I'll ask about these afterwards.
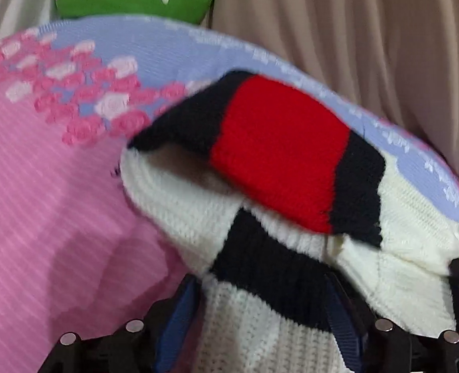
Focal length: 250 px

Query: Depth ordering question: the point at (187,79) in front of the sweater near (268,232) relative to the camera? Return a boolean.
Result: false
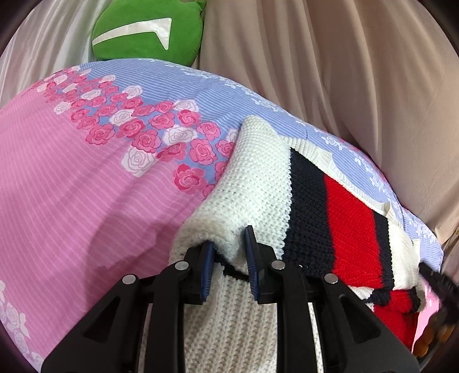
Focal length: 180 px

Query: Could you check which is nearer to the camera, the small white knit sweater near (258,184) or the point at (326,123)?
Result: the small white knit sweater near (258,184)
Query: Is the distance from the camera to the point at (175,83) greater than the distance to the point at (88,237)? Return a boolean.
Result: true
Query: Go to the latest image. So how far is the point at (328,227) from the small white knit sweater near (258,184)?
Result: I get 8.0 cm.
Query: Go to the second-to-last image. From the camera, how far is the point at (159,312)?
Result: The depth is 7.9 cm.
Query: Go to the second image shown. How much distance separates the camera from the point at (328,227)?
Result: Close to 14.1 cm.
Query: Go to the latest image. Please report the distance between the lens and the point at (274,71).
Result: Approximately 37.1 cm.
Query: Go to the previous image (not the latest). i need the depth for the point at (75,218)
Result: About 12.3 cm.
